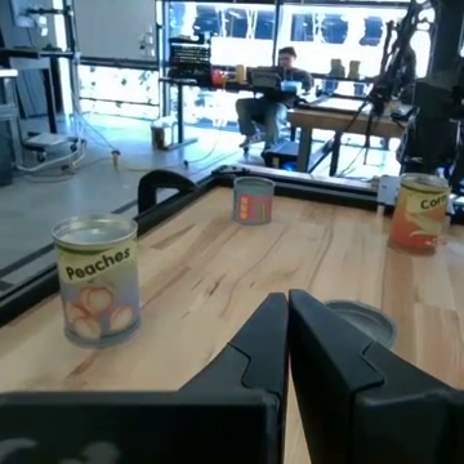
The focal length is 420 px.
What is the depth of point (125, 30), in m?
4.17
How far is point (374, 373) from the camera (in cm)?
6.4
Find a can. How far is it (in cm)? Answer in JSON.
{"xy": [94, 239], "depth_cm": 33.8}
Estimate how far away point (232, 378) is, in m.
0.06
